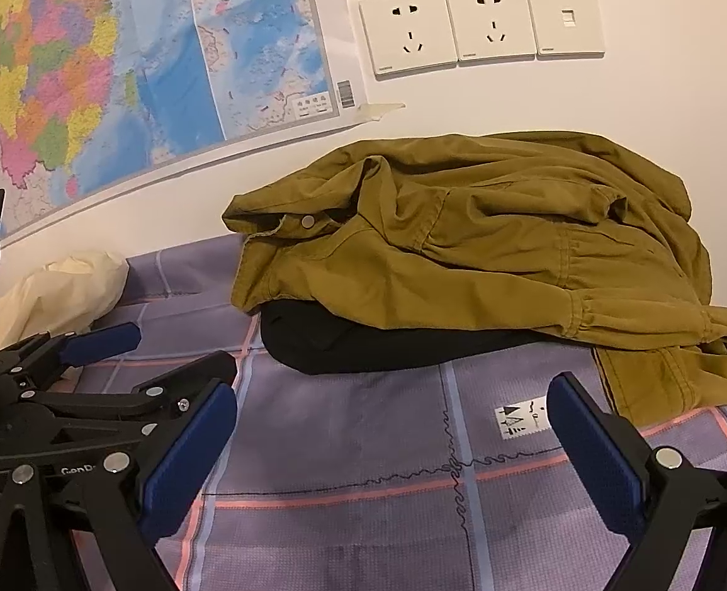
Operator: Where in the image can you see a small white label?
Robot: (521, 413)
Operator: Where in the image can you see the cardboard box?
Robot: I can't see the cardboard box here.
